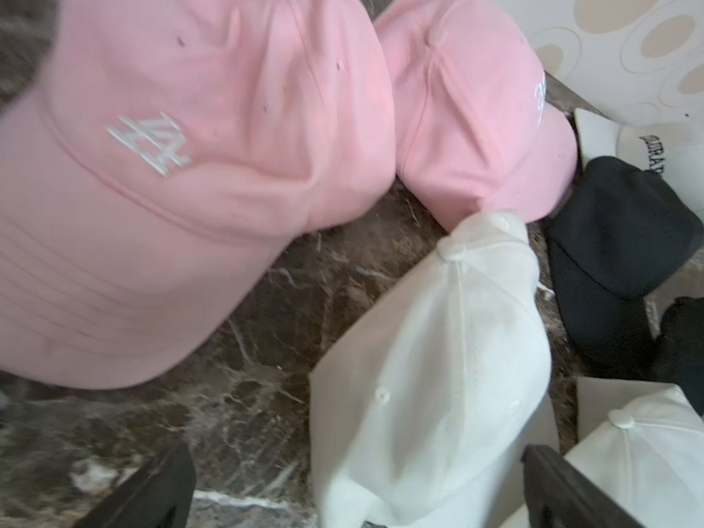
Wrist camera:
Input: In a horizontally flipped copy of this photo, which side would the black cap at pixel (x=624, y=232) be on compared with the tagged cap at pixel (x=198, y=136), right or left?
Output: left
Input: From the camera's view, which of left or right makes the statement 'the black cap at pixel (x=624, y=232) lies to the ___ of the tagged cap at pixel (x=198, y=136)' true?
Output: right
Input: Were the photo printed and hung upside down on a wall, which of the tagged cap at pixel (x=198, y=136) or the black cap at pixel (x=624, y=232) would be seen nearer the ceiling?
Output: the black cap
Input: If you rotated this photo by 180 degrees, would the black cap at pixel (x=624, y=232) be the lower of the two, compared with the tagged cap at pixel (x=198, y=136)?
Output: no
